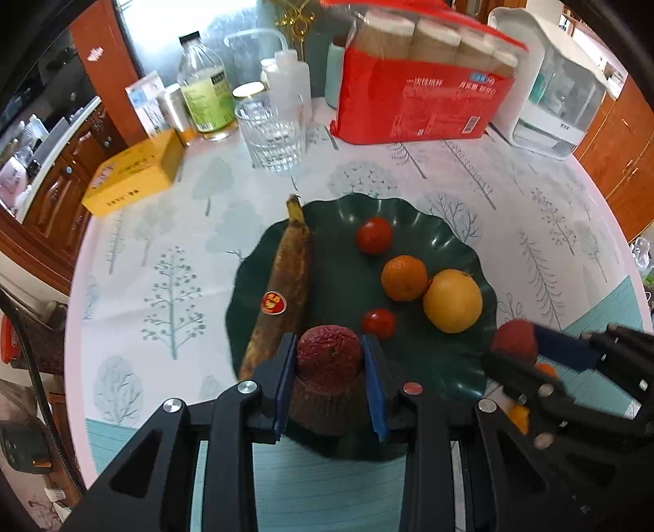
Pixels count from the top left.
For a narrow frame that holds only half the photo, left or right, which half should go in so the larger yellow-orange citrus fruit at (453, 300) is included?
right
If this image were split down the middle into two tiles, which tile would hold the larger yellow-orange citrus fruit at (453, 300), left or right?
right
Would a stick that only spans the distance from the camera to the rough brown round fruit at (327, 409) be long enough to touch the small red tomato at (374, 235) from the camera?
no
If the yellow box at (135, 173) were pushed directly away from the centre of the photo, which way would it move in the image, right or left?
left
